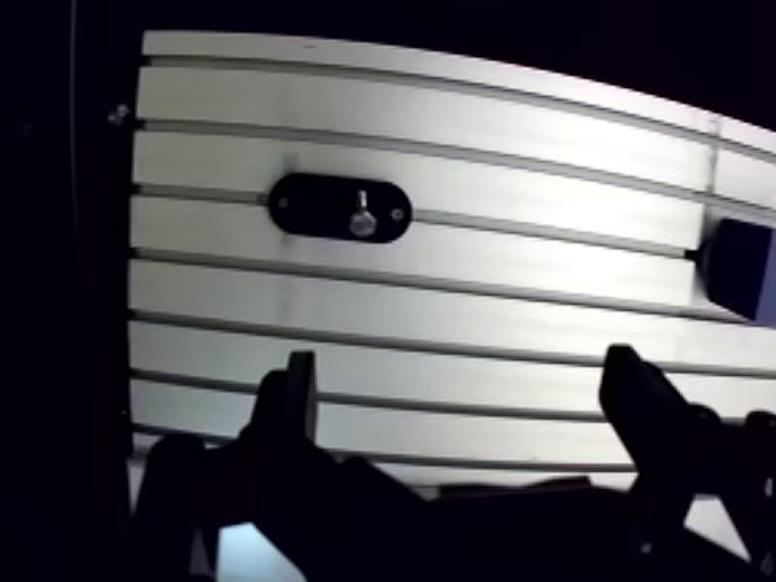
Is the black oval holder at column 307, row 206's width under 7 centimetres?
Yep.
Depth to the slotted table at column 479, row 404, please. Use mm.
Close to 473 millimetres.
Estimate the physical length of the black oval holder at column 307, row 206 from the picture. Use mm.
Around 107 millimetres, longest side.
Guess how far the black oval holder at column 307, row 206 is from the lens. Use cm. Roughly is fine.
It's roughly 42 centimetres from the lens.
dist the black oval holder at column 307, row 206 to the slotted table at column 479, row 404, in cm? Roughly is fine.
I'd say 21 centimetres.
